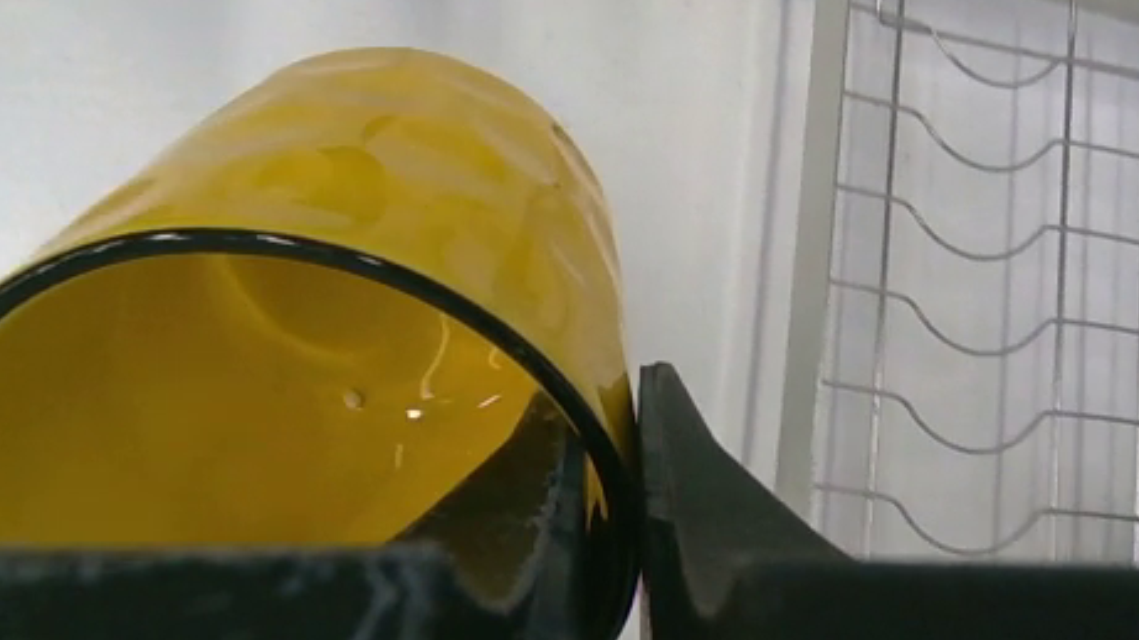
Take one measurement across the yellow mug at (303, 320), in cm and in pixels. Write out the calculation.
Real size ~ 7.0 cm
Edge pixels: (25, 267), (629, 383)
Apparent size = sqrt((629 - 25)**2 + (383 - 267)**2) = 615 px
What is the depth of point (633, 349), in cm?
39.1
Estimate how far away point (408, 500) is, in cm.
17.2
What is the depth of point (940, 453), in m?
0.418
